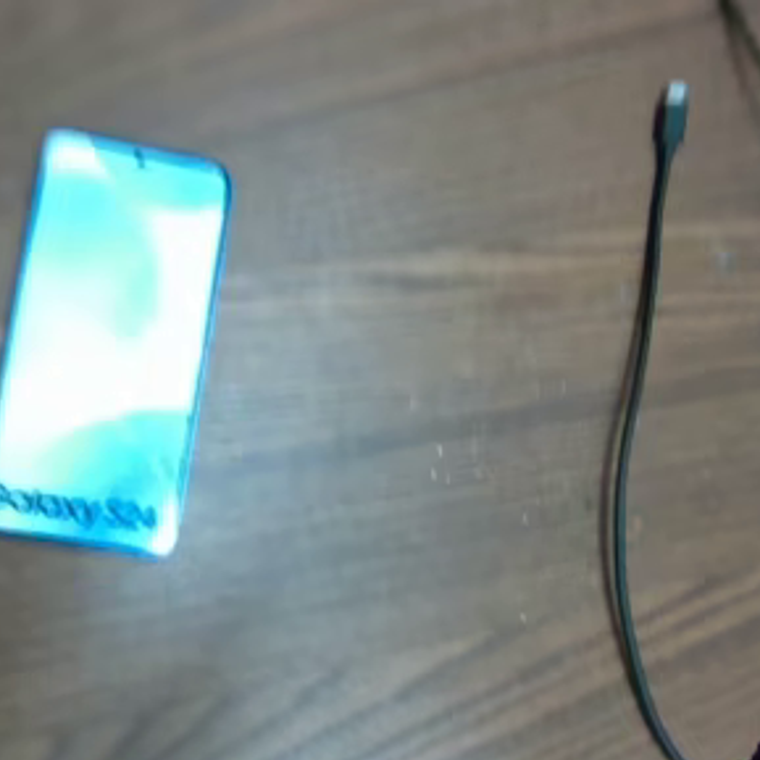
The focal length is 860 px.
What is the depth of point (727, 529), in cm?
38.8
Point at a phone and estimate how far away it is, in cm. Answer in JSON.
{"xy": [122, 248], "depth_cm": 33.2}
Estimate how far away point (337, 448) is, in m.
0.35
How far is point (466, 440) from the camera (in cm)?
36.5
